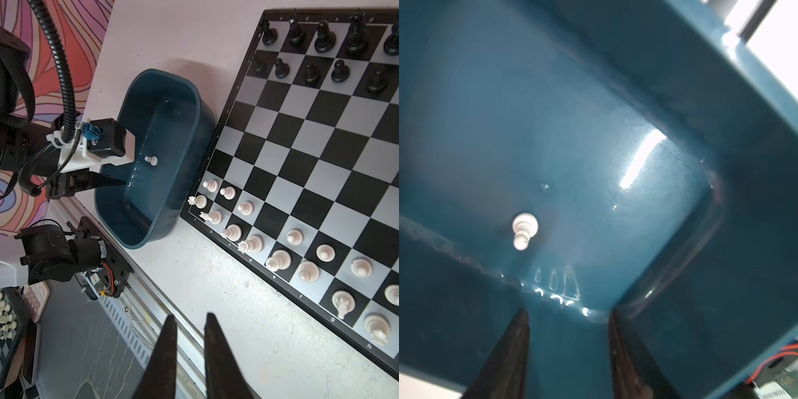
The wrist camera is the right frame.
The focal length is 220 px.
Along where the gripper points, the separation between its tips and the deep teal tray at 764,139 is 21 mm.
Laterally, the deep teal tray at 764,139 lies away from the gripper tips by 75 mm right.
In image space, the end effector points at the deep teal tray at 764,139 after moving up.
